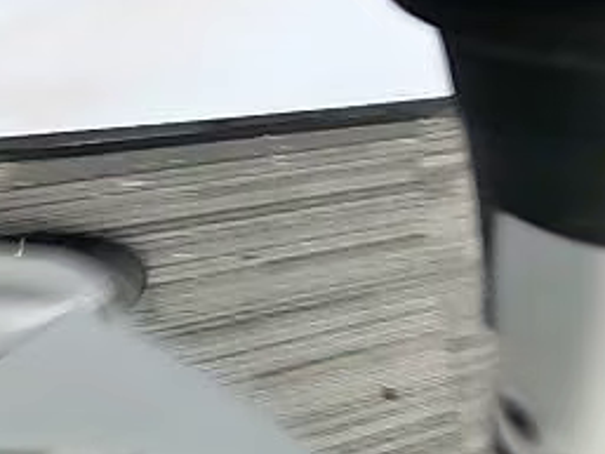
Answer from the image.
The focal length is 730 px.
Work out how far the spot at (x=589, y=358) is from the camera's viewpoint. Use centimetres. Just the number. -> 8
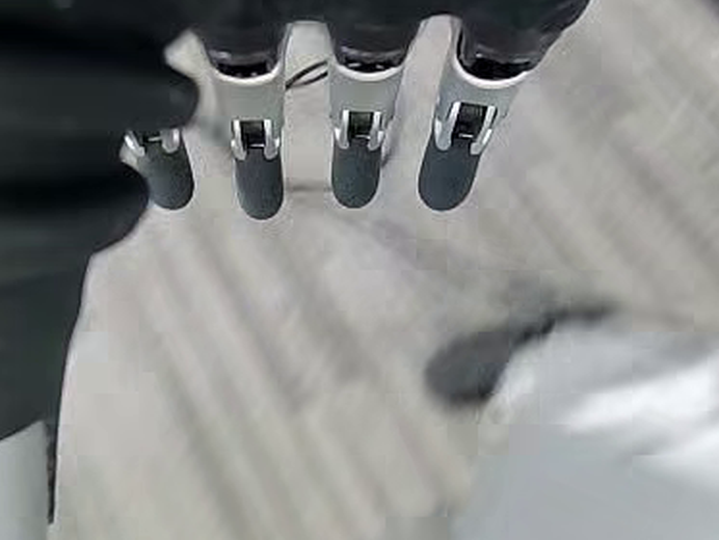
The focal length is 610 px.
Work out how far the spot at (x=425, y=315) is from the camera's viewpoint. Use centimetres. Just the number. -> 63
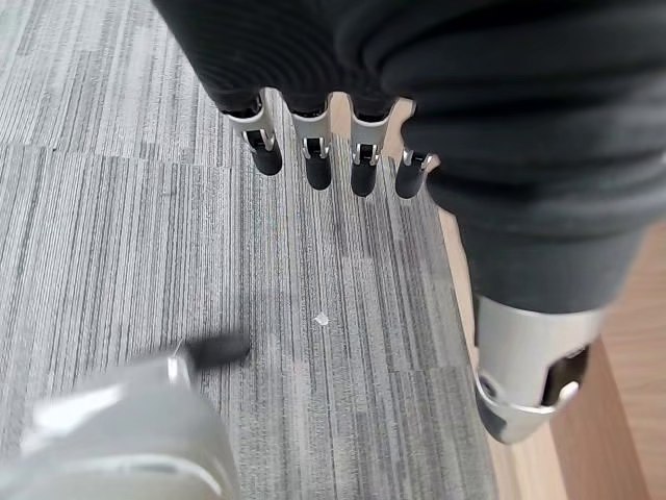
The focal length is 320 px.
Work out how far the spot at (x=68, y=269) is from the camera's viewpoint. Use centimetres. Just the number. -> 53
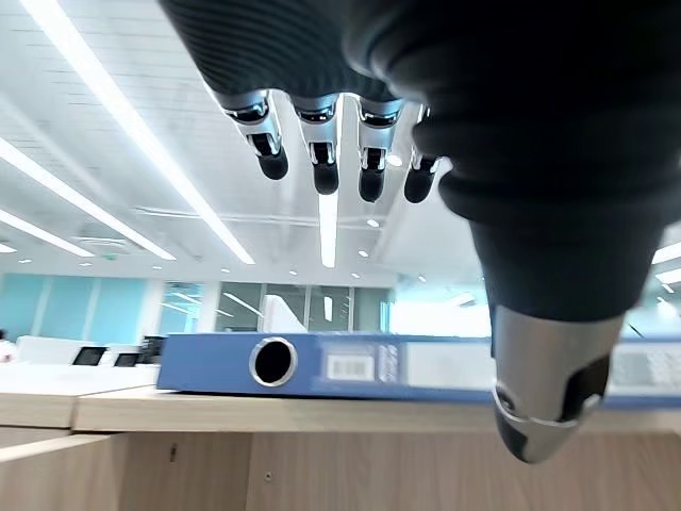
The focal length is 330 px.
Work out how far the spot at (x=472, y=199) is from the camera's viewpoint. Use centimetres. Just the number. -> 6
